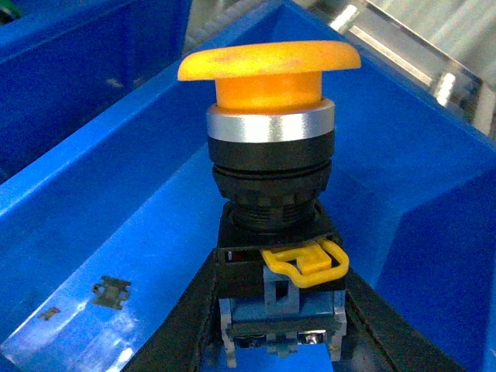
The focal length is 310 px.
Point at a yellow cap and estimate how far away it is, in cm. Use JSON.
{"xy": [273, 77], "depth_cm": 6.2}
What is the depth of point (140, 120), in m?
0.225
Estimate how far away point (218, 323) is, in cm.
7.5
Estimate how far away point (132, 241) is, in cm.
32.0
